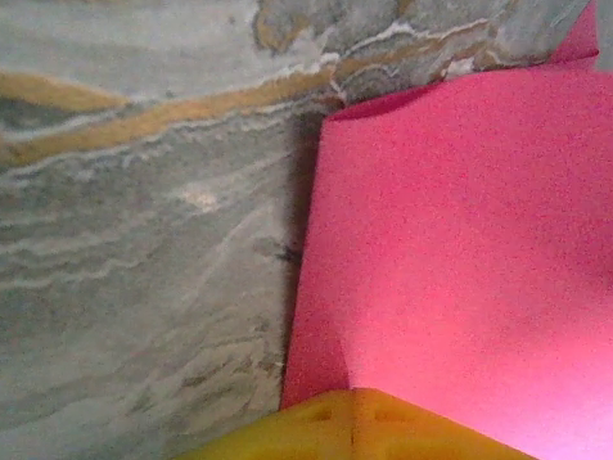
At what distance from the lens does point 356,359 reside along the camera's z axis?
0.083m

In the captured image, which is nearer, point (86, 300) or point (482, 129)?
point (86, 300)

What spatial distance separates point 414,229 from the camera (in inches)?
2.98

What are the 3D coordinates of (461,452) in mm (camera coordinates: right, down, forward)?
(21, 30, 67)

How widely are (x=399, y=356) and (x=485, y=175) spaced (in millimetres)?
35

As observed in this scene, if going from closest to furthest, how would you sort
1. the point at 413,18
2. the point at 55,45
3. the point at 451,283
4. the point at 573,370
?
the point at 55,45
the point at 413,18
the point at 451,283
the point at 573,370

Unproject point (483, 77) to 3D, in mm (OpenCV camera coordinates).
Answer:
(25, -22, 70)

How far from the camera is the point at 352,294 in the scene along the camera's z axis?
0.243 feet

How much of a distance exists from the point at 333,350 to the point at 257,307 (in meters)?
0.019

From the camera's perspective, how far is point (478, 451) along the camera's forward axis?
6.6 cm

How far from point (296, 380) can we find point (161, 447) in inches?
0.86

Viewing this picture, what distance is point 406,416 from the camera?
7.7cm

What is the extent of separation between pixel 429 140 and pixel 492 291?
0.037m

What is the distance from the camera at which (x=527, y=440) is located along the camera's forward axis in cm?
11.6

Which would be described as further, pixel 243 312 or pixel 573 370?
pixel 573 370

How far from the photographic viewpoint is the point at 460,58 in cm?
7.0

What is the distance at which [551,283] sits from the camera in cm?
9.3

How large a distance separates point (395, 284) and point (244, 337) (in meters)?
0.026

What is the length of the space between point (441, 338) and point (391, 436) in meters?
0.026

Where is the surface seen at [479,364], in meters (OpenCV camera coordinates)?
(0.035, 0.027, 0.099)

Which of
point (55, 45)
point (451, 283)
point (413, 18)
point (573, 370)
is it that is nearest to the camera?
point (55, 45)

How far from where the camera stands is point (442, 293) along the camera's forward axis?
0.086m

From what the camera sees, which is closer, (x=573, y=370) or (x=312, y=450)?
(x=312, y=450)
